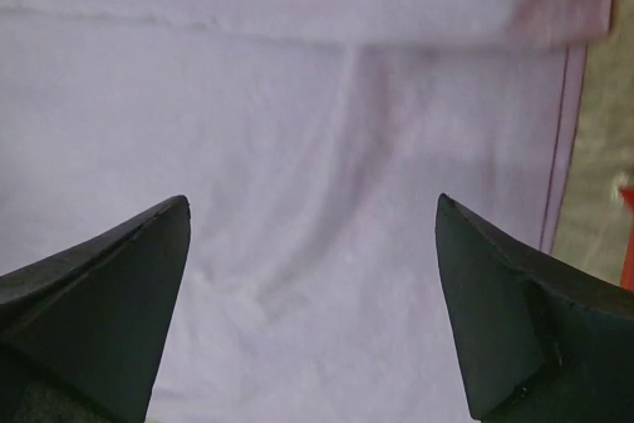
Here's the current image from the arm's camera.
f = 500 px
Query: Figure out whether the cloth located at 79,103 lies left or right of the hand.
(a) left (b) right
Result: (a)
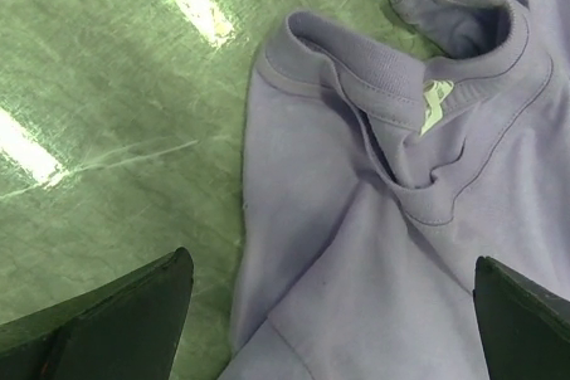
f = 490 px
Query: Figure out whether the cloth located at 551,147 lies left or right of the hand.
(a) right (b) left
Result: (a)
